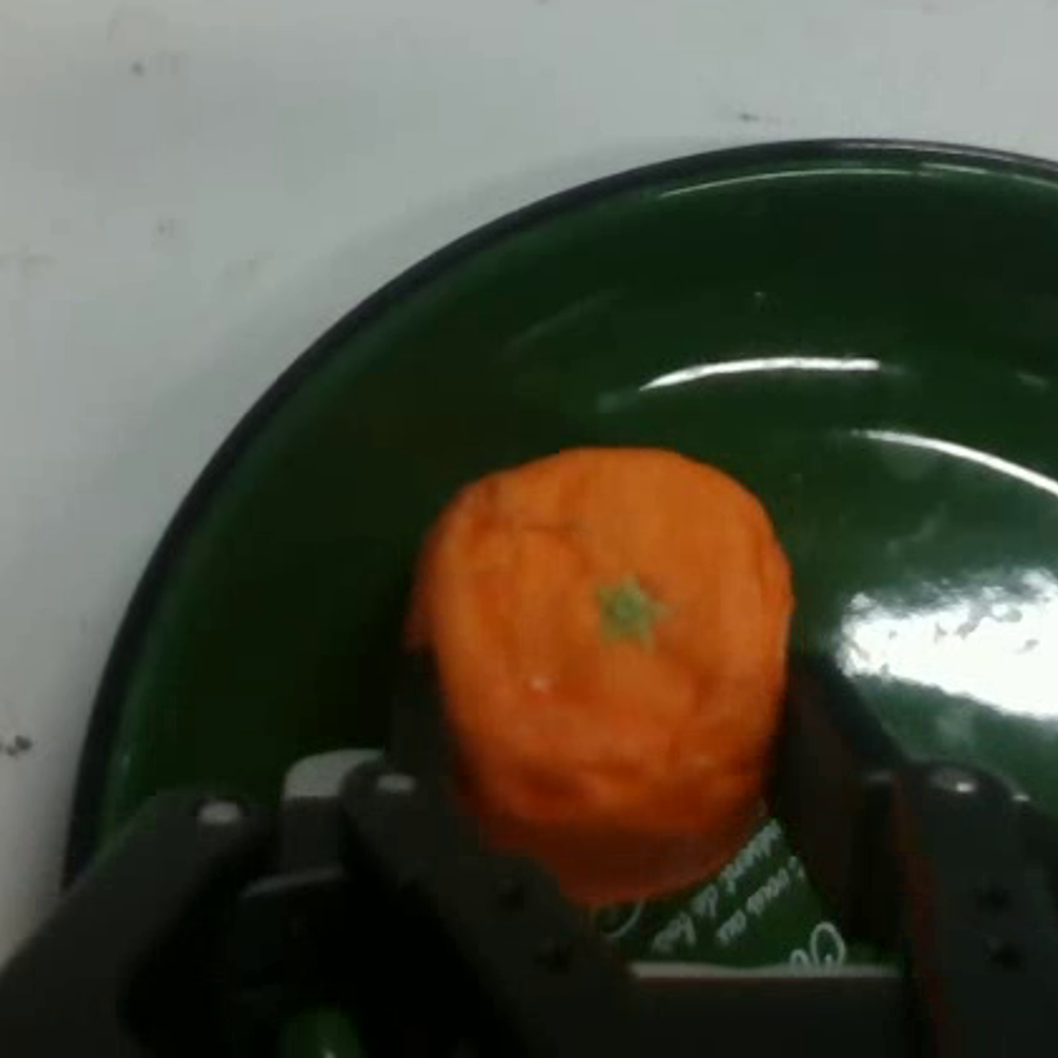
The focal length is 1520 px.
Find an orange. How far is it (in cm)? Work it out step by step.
Pixel: (605, 656)
Edge pixels: (540, 459), (707, 875)
Apparent size = √((707 - 540)² + (875 - 459)²) = 448 px
Real size ≈ 5.2 cm
Depth = focal length · real size / apparent size = 1520 · 5.2 / 448 = 17.6 cm
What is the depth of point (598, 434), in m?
0.25
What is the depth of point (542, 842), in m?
0.17
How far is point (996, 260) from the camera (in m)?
0.24
